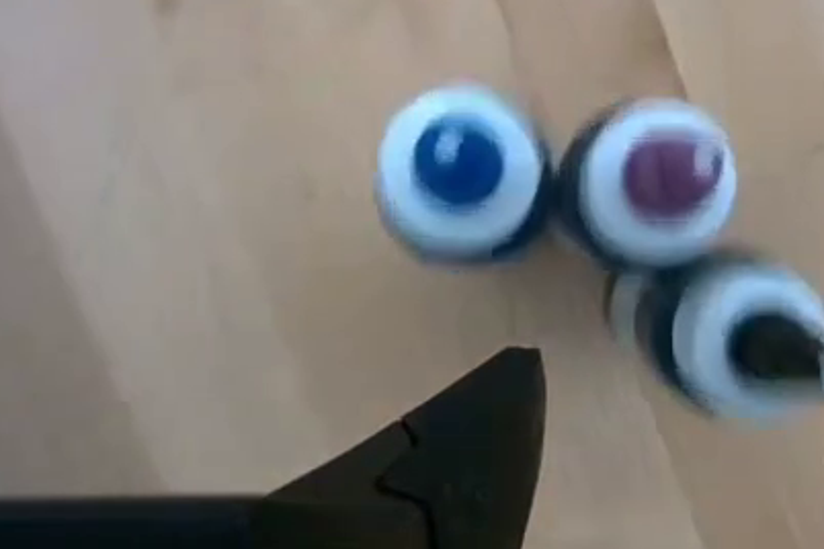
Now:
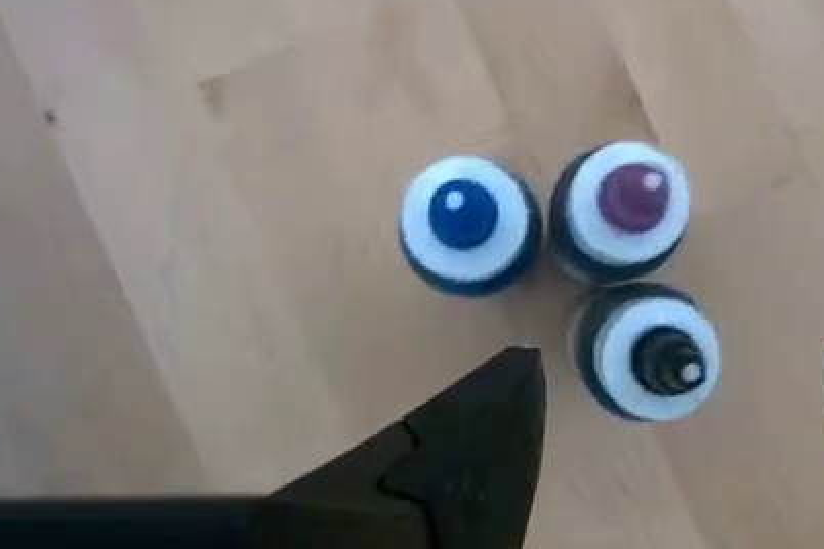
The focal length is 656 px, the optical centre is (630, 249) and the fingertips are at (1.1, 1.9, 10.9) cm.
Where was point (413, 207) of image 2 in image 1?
[393, 151]
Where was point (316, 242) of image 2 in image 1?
[280, 187]
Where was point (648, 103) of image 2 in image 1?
[676, 47]
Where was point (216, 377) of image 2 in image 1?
[159, 337]
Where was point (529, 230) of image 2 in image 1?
[538, 196]
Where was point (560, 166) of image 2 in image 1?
[574, 119]
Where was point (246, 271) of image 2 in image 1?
[199, 213]
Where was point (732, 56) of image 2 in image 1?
out of view
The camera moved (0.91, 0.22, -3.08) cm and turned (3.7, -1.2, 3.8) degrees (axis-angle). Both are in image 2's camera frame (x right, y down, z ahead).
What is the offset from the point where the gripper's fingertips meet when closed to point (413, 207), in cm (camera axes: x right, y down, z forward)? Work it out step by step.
Same point in image 1: (393, 151)
Lens distortion: small
Without the rotation = (393, 151) rotated by (-3.7, 1.2, -3.8) degrees = (405, 210)
Shift in x = 405 - 413 = -8 px, too small to triangulate
Depth by eye: about 14.1 cm
Right of the camera = (x - centre x) * depth / focal length = (413 - 630) * 14.1 / 656 = -4.7 cm
Down from the camera = (y - centre y) * depth / focal length = (207 - 249) * 14.1 / 656 = -0.9 cm
From the fingertips = (right, down, depth) - fingertips = (-4.7, -0.9, 14.1) - (1.1, 1.9, 10.9) = (-5.8, -2.8, 3.2) cm
Between the fingers? no
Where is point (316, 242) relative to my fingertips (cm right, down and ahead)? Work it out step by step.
Same point in image 1: (280, 187)
Lens distortion: small
Without the rotation = (280, 187) rotated by (-3.7, 1.2, -3.8) degrees = (297, 252)
Shift in x = 297 - 316 = -19 px
Pixels from centre = 297 - 630 = -333 px
Depth = (focal length * move right - pixels from centre * move ahead) / shift = (656 * 0.91 - (-333) * (-3.08)) / (-19) = (596.96 - 1025.64) / (-19) = -428.68 / (-19) = 22.6 cm
Right of the camera = (x - centre x) * depth / focal length = (316 - 630) * 22.6 / 656 = -10.8 cm
Down from the camera = (y - centre y) * depth / focal length = (242 - 249) * 22.6 / 656 = -0.2 cm
From the fingertips = (right, down, depth) - fingertips = (-10.8, -0.2, 22.6) - (1.1, 1.9, 10.9) = (-11.9, -2.1, 11.7) cm
Between the fingers? no
